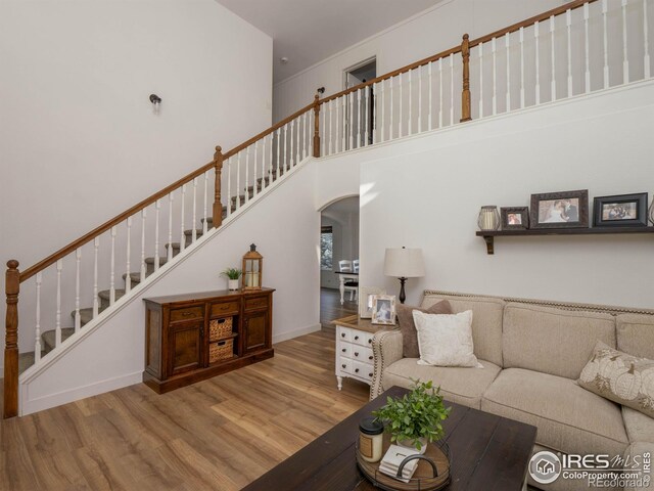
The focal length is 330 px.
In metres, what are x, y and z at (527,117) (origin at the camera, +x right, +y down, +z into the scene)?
(2.02, -1.29, 3.30)

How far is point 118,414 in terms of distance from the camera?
279 centimetres

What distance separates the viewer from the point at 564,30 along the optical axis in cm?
420

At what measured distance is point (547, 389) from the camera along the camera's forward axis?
7.01 ft

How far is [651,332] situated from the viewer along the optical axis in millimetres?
2195

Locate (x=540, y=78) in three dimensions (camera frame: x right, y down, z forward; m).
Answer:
(2.78, -2.18, 4.29)

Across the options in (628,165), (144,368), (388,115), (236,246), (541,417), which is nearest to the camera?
(541,417)

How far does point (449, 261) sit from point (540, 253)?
82 centimetres

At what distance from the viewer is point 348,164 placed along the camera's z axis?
5.07 metres

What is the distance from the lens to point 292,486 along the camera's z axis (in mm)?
1267

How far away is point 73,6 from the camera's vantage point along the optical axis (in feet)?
13.0

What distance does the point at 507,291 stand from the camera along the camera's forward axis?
3.13 m

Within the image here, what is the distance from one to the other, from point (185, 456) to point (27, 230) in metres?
3.13

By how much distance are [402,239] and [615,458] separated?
2573mm

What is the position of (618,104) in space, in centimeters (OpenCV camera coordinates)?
(254, -122, 286)

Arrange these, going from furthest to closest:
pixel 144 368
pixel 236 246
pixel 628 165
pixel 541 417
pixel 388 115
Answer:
pixel 388 115
pixel 236 246
pixel 144 368
pixel 628 165
pixel 541 417

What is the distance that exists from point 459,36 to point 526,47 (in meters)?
1.16

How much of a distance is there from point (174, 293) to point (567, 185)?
13.5 feet

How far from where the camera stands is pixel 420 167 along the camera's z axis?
3.74 m

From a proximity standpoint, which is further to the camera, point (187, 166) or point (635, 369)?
point (187, 166)

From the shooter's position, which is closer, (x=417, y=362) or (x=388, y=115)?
(x=417, y=362)

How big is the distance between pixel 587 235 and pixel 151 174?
5.12m
